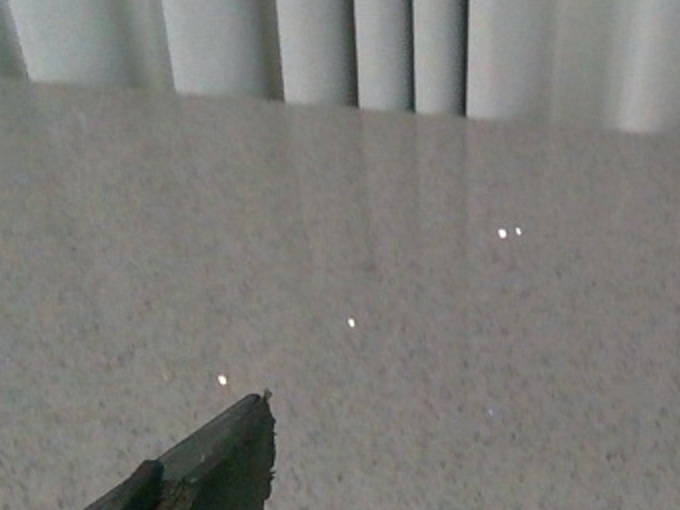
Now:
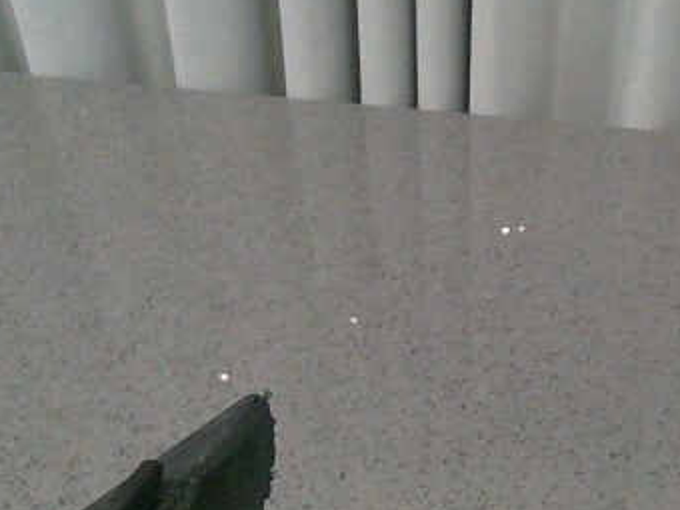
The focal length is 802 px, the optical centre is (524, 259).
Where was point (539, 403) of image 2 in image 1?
[535, 404]
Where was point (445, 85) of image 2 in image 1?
[442, 88]
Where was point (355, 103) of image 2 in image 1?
[352, 106]
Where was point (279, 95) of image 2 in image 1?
[276, 99]
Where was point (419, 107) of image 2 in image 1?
[416, 110]
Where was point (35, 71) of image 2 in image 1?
[33, 76]
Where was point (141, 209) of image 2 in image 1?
[139, 213]
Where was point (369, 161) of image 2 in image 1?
[366, 164]
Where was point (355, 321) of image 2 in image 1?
[352, 323]
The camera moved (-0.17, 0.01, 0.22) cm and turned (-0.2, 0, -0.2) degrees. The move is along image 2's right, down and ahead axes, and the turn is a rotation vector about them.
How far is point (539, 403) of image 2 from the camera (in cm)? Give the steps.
In image 1: (535, 404)
Lens distortion: small
Without the rotation = (535, 404) rotated by (0.2, 0, 0.2) degrees = (534, 401)
Shift in x = 534 - 539 = -5 px, too small to triangulate
Estimated depth ≈ 41.1 cm
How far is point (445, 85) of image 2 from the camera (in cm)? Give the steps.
In image 1: (442, 88)
Lens distortion: small
Without the rotation = (442, 88) rotated by (0.2, 0, 0.2) degrees = (443, 85)
Shift in x = 443 - 445 = -2 px, too small to triangulate
Estimated depth ≈ 69.8 cm
